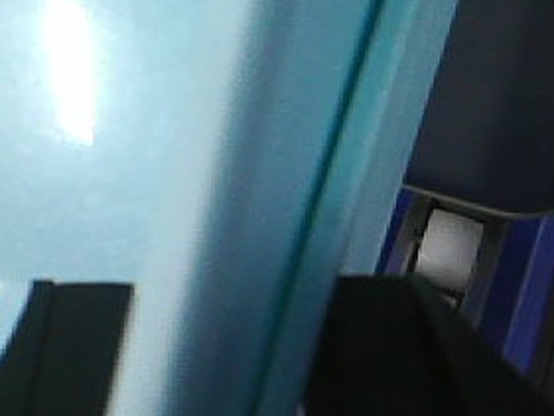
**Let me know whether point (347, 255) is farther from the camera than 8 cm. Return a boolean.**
True

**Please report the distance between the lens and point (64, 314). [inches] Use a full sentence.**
From where the picture was taken, point (64, 314) is about 3.8 in away.

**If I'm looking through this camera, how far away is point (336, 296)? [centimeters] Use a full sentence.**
The distance between the lens and point (336, 296) is 10.0 cm.

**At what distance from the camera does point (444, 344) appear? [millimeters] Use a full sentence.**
In this image, the depth of point (444, 344) is roughly 94 mm.

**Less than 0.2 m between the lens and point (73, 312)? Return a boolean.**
True

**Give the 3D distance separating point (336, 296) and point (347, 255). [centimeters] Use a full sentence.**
The segment joining point (336, 296) and point (347, 255) has a length of 0.5 cm.

